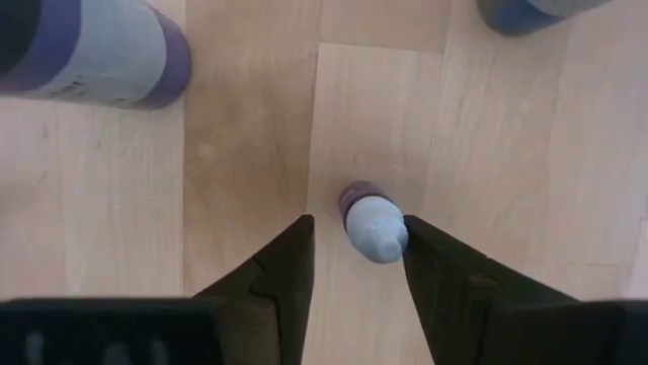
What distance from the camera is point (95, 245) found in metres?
0.127

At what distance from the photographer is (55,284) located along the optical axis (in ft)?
0.422

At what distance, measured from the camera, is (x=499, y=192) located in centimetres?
13.1

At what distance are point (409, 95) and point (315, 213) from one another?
57 mm

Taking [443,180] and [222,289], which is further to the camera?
[443,180]

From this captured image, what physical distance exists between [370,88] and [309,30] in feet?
0.098

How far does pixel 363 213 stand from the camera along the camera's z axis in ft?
0.328

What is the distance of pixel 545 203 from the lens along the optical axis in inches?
5.23

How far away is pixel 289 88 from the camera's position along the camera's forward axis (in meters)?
0.120

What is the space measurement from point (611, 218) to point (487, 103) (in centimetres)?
7.4

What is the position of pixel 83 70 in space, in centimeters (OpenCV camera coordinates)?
(-5.1, -2.4, 6.9)

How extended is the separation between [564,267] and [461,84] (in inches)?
3.55

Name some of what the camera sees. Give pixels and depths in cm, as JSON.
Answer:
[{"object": "purple food coloring bottle", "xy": [372, 220], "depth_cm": 9.7}]

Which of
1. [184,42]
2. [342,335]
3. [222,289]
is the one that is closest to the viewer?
[222,289]

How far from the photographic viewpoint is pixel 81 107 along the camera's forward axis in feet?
0.386

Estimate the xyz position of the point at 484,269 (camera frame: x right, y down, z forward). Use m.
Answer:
(0.034, 0.018, 0.069)

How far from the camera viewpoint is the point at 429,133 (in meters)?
0.125

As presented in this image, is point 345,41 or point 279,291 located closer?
point 279,291
